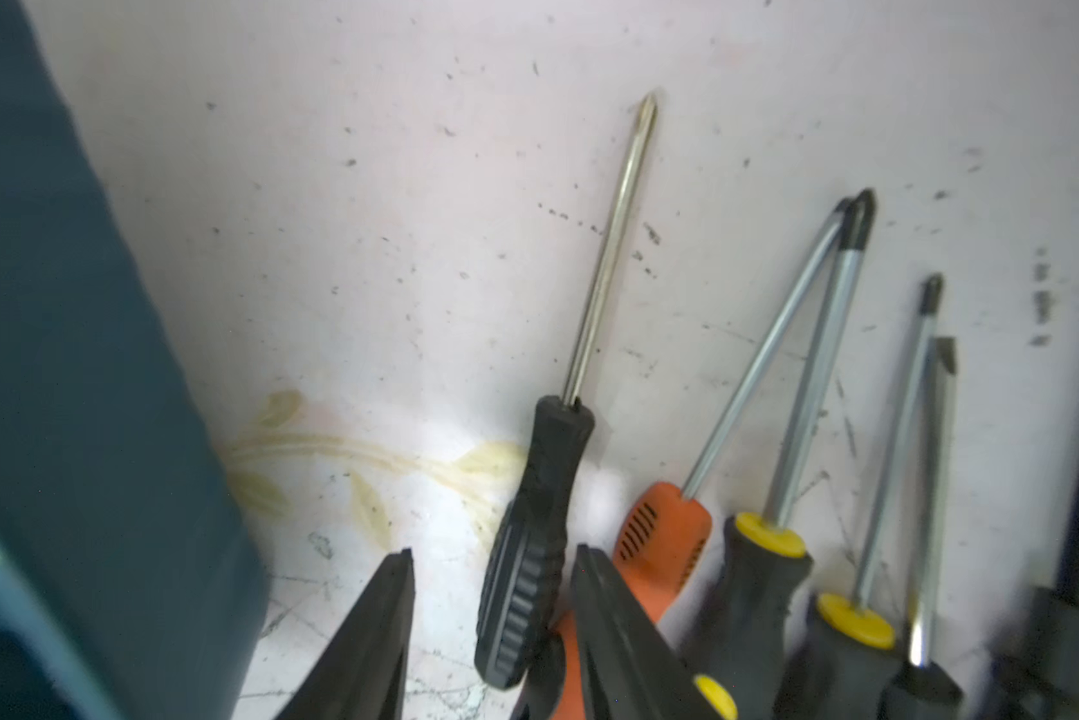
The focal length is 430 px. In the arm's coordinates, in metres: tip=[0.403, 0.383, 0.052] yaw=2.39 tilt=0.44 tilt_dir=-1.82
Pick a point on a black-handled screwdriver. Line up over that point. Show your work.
Black-handled screwdriver: at (535, 533)
Going straight down, the gripper lands at: (506, 532)
Gap right in the picture ~ 0.008 m
Gap up in the picture ~ 0.002 m
Picture right, in the arm's axes = (cos(yaw), sin(yaw)) = (cos(2.39), sin(2.39)) = (-0.731, 0.683)
Picture up, in the arm's axes = (-sin(yaw), cos(yaw)) = (-0.683, -0.731)
Move = gap right * picture right + gap up * picture up = 0.008 * (-0.731, 0.683) + 0.002 * (-0.683, -0.731) = (-0.007, 0.004) m
Target = tip + move = (0.403, 0.383) + (-0.007, 0.004) = (0.396, 0.387) m
Distance to move = sqrt((-0.007)**2 + 0.004**2) = 0.008 m
Lined up before moving (within 0.02 m)? 0.008 < 0.02, so yes
